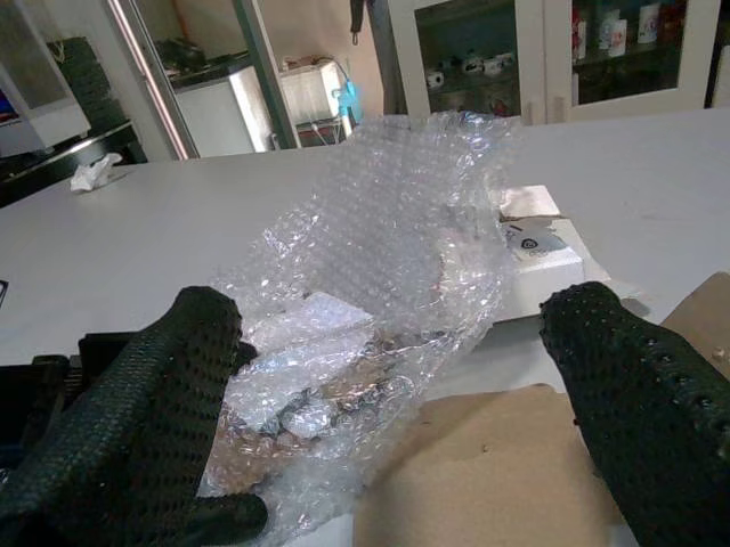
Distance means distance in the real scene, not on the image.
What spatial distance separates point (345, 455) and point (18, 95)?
1409mm

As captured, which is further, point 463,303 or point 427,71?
point 427,71

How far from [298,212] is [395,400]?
0.438ft

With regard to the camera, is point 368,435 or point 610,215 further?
point 610,215

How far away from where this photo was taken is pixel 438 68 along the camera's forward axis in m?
1.100

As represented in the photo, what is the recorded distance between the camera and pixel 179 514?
0.223 feet

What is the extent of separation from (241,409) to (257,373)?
17 mm

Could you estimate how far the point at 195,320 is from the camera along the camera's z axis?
79 millimetres

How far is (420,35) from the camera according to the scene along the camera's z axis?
3.435 ft

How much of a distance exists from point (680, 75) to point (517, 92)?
0.323 m

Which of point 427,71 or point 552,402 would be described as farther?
point 427,71

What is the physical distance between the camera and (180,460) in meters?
0.070

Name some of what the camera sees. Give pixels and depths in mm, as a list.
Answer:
- white box (538,256): 207 mm

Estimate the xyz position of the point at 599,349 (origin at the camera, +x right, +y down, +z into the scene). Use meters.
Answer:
(0.040, 0.014, 0.079)

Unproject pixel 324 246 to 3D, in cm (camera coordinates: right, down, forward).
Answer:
(-2.2, -1.2, 25.6)

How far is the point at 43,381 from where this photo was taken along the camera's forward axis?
166mm

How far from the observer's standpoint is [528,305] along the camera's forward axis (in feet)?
0.668

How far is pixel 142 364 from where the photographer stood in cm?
6.7
